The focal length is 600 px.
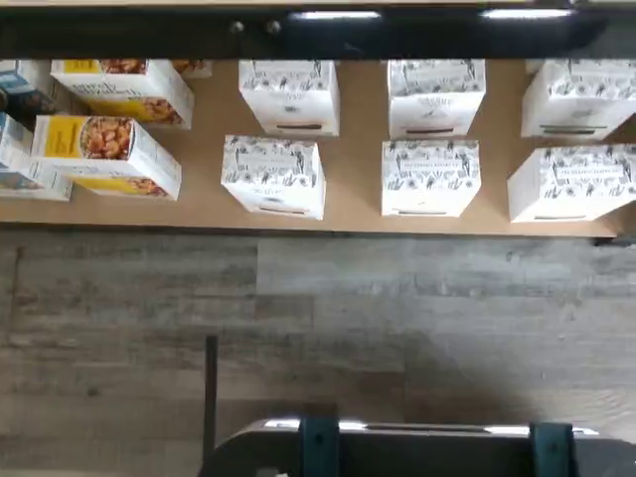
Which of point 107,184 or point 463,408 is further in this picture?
point 463,408

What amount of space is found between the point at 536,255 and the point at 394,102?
37.1 centimetres

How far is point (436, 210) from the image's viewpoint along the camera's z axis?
87.4 centimetres

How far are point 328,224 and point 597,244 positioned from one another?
440mm

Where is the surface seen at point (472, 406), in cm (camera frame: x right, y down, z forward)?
(23.2, 25.0, 95.7)

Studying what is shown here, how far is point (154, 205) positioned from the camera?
97.7 centimetres

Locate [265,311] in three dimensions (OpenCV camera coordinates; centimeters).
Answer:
(-10.2, 10.4, 100.5)

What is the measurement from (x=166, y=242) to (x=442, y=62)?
549mm

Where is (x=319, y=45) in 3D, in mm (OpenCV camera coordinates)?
(-4, -117, 346)

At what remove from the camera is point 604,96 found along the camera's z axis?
0.766m

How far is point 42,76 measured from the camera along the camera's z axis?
0.858 m

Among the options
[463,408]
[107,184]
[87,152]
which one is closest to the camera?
[87,152]

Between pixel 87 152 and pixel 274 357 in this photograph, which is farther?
pixel 274 357

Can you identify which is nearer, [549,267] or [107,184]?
[107,184]

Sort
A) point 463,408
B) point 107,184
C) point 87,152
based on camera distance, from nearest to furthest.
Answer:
point 87,152, point 107,184, point 463,408

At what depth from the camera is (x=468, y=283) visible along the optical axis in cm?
98.6

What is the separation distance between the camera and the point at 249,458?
25.00 inches

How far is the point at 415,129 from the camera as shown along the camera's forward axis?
0.914 m

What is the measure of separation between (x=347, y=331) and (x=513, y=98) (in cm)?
45.9

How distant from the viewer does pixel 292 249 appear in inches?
40.09

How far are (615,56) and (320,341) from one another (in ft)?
2.358

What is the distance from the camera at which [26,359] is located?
40.28 inches

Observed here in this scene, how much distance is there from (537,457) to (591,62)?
19.31 inches
